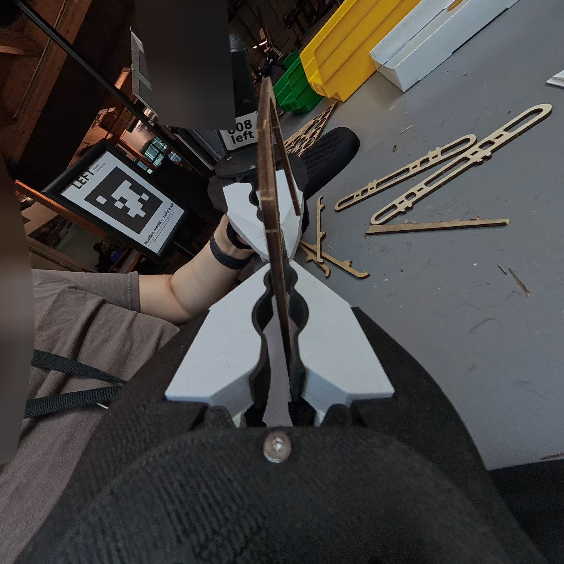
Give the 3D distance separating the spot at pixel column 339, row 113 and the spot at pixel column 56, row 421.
Looks like 60.9cm.
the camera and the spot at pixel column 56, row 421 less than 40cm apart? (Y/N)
Y
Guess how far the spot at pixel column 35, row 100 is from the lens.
Roughly 379.2cm.
